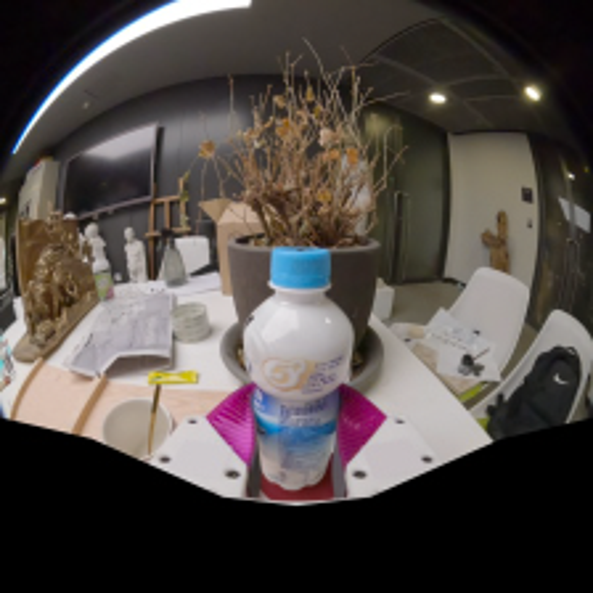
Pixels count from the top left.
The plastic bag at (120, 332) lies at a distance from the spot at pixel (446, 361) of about 106 cm.
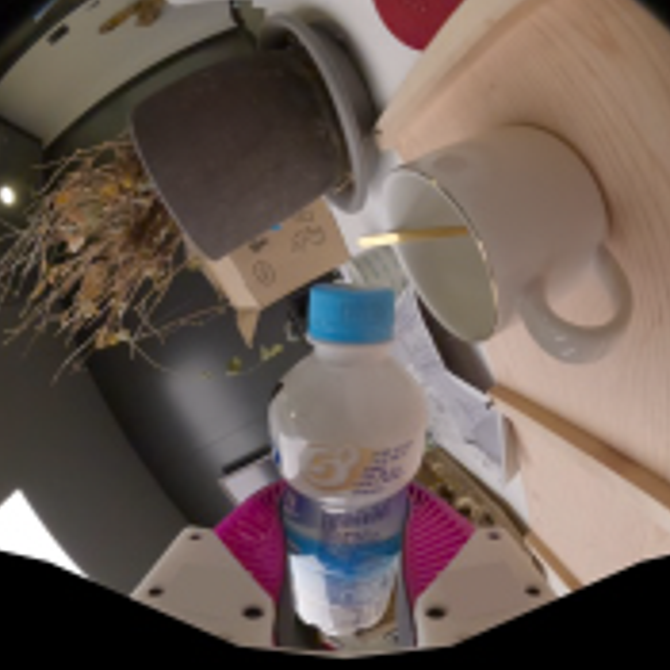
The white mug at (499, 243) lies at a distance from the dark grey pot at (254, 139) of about 23 cm.
